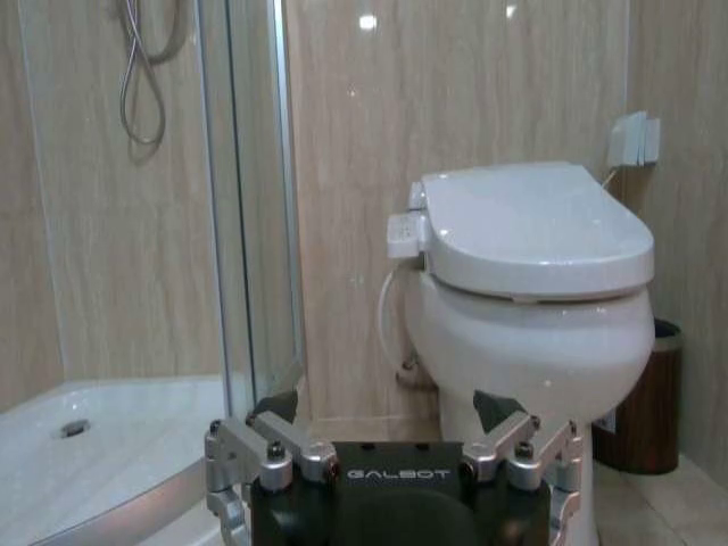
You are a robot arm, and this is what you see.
closer to camera: the surface at (124, 463) or the surface at (60, 366)? Tell me briefly. -> The surface at (124, 463) is nearer.
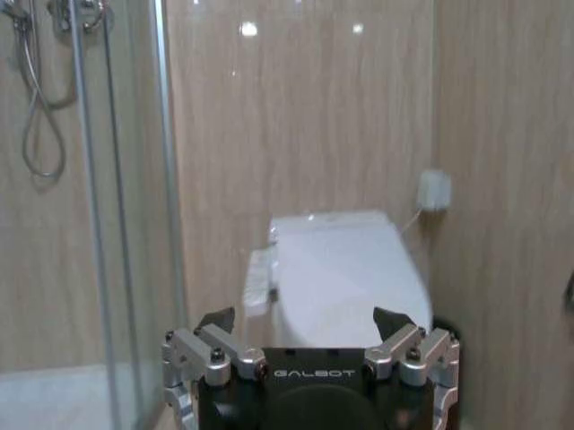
closer to camera: the surface at (479, 92) or the surface at (204, 193)? Tell me briefly. -> The surface at (479, 92) is nearer.
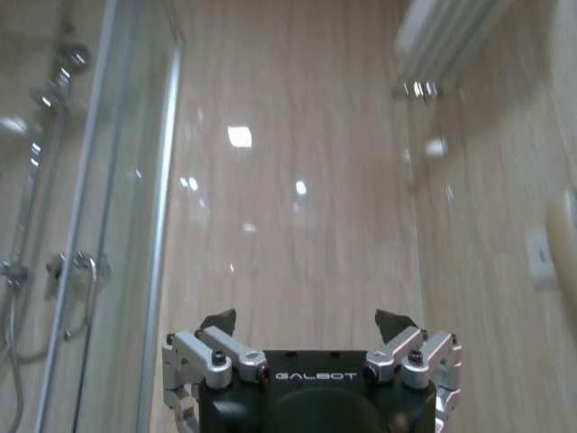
closer to camera: the surface at (323, 22) or the surface at (470, 58)? Tell me briefly. -> The surface at (470, 58) is nearer.
